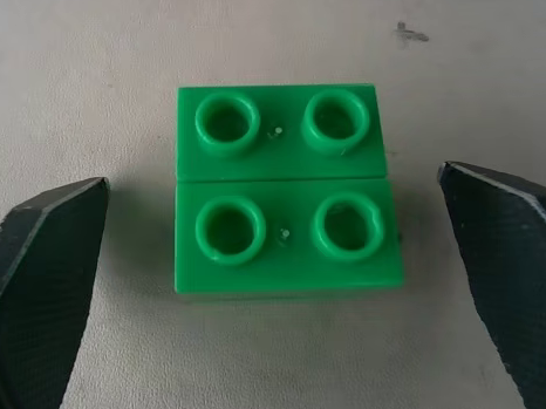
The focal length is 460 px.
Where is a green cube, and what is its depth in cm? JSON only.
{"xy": [286, 209], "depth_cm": 7.7}
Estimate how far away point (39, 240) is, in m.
0.070
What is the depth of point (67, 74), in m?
0.113
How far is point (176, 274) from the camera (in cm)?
7.5
